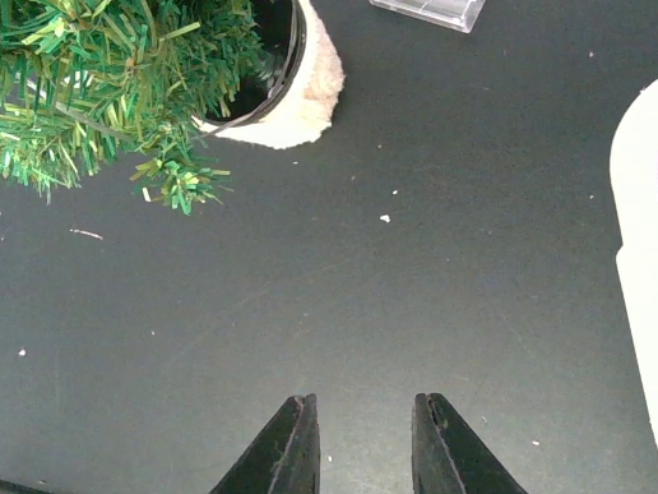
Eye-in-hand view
| far object the point at column 137, row 83 vs the point at column 267, row 178 | point at column 267, row 178 |
| far object the point at column 421, row 138 vs the point at column 606, row 458 | point at column 421, row 138 |
| far object the point at column 475, row 14 vs the point at column 250, row 278 | point at column 250, row 278 |
| lens-to-point at column 137, row 59 distance (centimeters) | 16.6 |
| real distance the point at column 475, row 14 to the point at column 137, row 83 (centimeters) | 22.1 |
